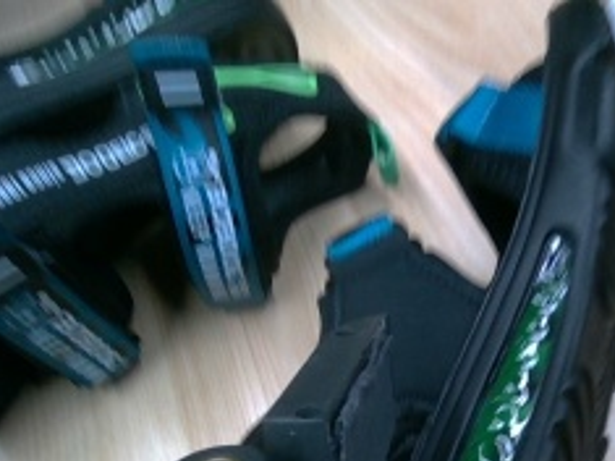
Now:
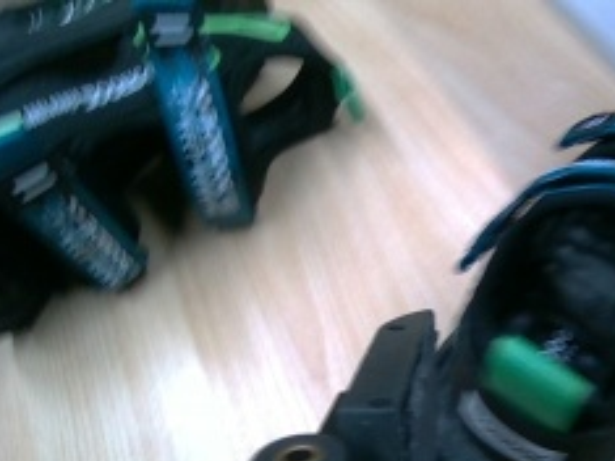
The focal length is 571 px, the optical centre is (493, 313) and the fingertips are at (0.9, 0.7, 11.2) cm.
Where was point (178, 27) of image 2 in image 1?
[182, 86]
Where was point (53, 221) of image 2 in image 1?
[21, 320]
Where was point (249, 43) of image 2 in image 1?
[271, 97]
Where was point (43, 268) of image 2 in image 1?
[10, 362]
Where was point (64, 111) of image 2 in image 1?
[37, 188]
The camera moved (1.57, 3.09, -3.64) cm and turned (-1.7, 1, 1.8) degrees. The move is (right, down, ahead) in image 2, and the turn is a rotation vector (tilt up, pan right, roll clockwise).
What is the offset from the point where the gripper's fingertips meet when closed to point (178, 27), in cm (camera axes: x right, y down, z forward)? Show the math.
Match in image 1: (182, 86)
Lens distortion: small
Corrected for the turn = (182, 86) rotated by (1.7, -1, -1.8) degrees = (158, 74)
Shift in y = 74 - 27 = 47 px
Pixels from centre = 74 - 313 = -239 px
Depth = (focal length × move down - pixels from centre × move ahead) / shift = (571 × 3.09 - (-239) × (-3.64)) / 47 = (1764.39 - 869.96) / 47 = 894.43 / 47 = 19.0 cm
Right of the camera ≈ -10.7 cm
Down from the camera ≈ -9.7 cm
From the fingertips = (right, down, depth) - fingertips = (-10.7, -9.7, 19.0) - (0.9, 0.7, 11.2) = (-11.6, -10.4, 7.8) cm
Between the fingers? no
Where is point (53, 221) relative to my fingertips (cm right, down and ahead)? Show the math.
Match in image 1: (21, 320)
Lens distortion: small
Corrected for the turn = (21, 320) rotated by (1.7, -1, -1.8) degrees = (4, 318)
Shift in y = 318 - 221 = 97 px
Pixels from centre = 318 - 313 = 5 px
Depth = (focal length × move down - pixels from centre × move ahead) / shift = (571 × 3.09 - 5 × (-3.64)) / 97 = (1764.39 - (-18.2)) / 97 = 1782.59 / 97 = 18.4 cm
Right of the camera = (x - centre x) × depth / focal length = (53 - 493) × 18.4 / 571 = -14.2 cm
Down from the camera = (y - centre y) × depth / focal length = (221 - 313) × 18.4 / 571 = -3.0 cm
From the fingertips = (right, down, depth) - fingertips = (-14.2, -3.0, 18.4) - (0.9, 0.7, 11.2) = (-15.1, -3.7, 7.2) cm
Between the fingers? no
